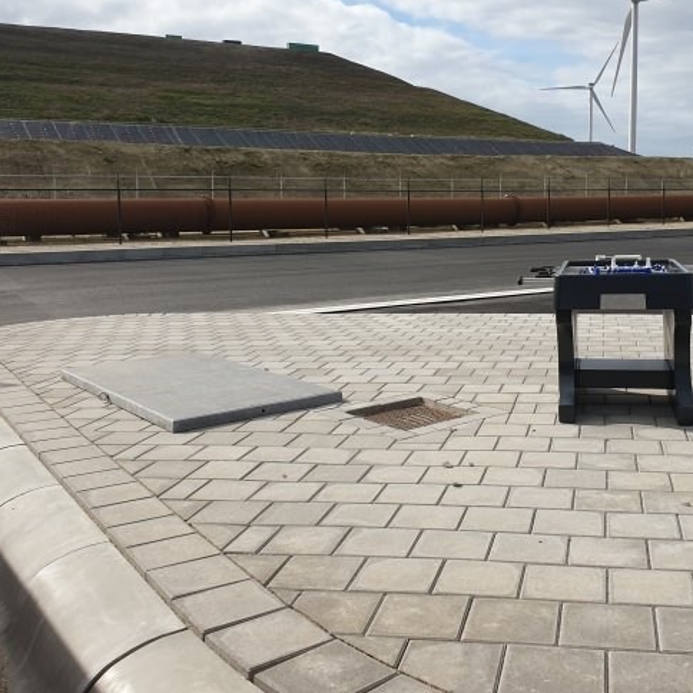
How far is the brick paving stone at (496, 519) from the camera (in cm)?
355.3
